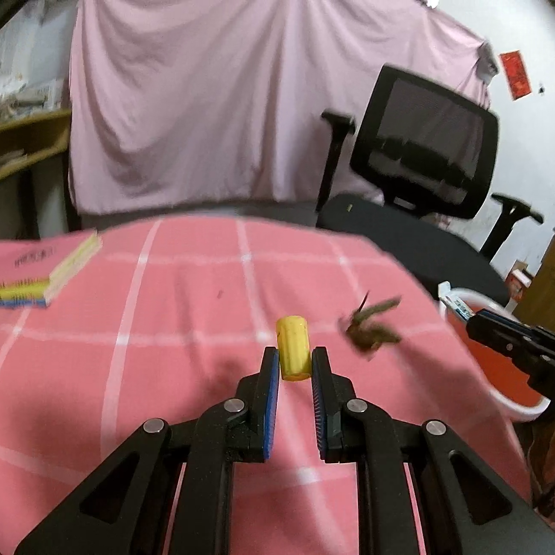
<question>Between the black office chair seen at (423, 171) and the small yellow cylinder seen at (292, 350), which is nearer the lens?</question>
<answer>the small yellow cylinder</answer>
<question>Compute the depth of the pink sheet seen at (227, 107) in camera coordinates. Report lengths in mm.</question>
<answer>roughly 743 millimeters</answer>
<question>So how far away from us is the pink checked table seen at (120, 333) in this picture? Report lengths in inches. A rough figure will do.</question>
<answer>roughly 6 inches</answer>
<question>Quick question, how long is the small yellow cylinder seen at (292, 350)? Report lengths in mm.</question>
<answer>roughly 31 millimeters</answer>
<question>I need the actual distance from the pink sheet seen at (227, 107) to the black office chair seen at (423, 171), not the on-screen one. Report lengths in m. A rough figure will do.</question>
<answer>roughly 0.70 meters</answer>
